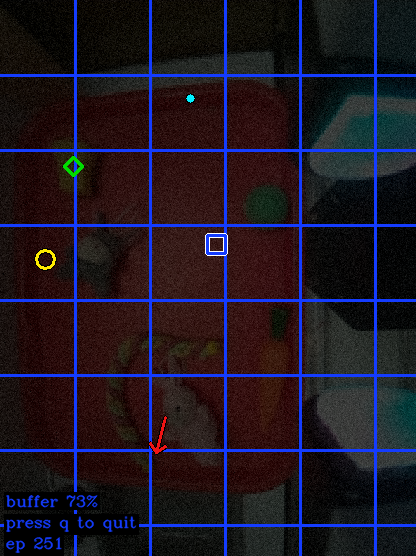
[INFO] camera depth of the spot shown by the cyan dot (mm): 282
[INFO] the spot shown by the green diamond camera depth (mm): 281
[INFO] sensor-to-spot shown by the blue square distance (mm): 294
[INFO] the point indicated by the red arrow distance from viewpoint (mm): 308
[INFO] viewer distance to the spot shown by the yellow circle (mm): 315
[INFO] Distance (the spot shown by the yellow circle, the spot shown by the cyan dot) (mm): 232
